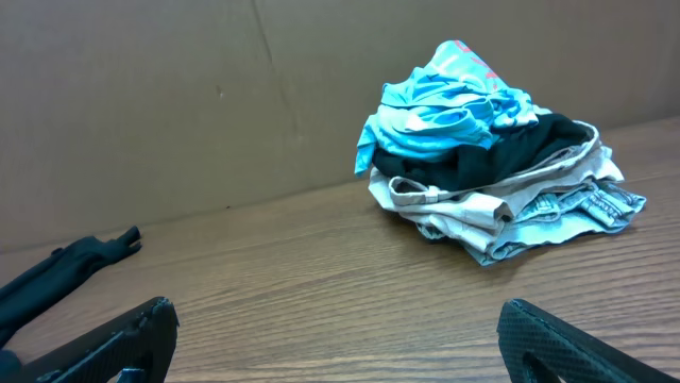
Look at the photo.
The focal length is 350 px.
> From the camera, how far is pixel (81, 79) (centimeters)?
56.7 cm
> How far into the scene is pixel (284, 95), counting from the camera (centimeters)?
56.9 cm
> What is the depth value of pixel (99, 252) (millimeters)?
594 mm
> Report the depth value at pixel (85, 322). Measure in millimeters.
462 mm
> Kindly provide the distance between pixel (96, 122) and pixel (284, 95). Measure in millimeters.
346 mm
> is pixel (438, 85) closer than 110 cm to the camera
yes
